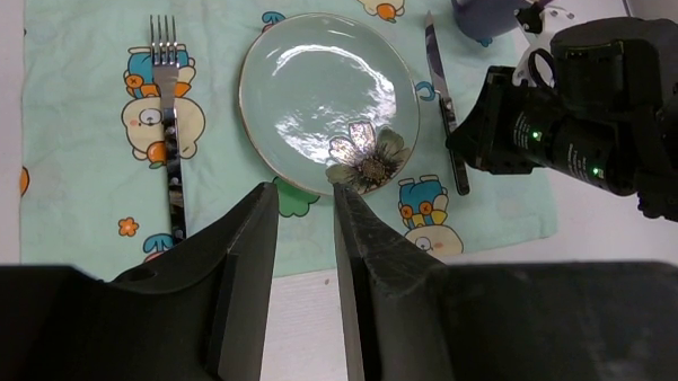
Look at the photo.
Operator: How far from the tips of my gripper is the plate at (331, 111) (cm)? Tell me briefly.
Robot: Something like 31.7cm.
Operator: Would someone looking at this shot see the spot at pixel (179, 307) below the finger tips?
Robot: Yes.
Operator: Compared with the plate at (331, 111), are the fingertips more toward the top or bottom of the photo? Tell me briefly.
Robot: The fingertips are nearer the bottom of the photo than the plate at (331, 111).
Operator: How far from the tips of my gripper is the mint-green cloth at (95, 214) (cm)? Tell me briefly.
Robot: Something like 28.5cm.
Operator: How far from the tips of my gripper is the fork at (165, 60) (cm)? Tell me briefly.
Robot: Something like 31.6cm.
